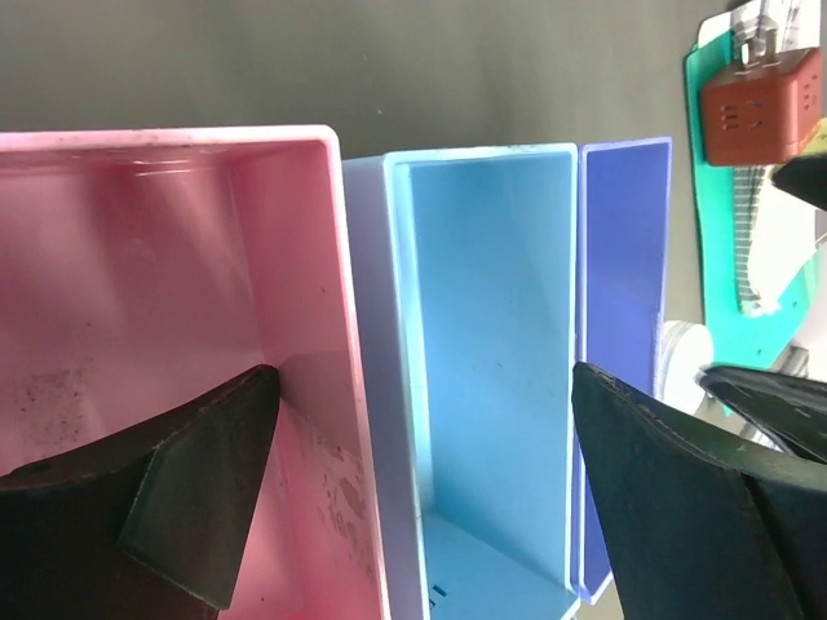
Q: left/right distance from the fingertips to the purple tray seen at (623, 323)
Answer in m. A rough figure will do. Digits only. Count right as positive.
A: 0.09
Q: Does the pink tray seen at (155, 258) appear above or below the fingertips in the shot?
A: Above
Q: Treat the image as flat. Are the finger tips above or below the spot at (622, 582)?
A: Above
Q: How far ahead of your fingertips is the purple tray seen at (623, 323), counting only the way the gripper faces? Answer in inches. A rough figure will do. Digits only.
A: 2
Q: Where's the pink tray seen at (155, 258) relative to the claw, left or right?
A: left
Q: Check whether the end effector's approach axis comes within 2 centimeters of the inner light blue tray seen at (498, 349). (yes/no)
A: No
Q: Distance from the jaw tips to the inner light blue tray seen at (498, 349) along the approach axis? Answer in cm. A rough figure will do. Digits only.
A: 3
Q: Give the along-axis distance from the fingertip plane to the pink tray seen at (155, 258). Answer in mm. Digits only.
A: 22
